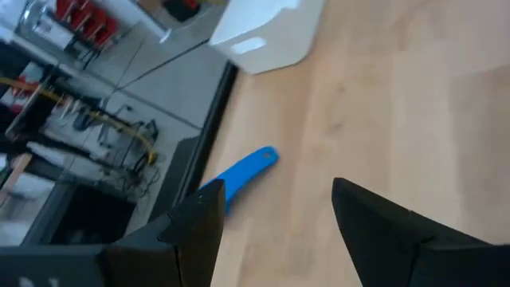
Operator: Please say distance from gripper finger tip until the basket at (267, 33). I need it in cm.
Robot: 28.1
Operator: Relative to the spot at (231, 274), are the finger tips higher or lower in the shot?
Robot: higher
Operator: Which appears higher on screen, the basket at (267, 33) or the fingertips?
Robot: the basket at (267, 33)
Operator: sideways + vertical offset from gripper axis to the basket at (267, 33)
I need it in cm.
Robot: 0.2 to the right; 7.9 up
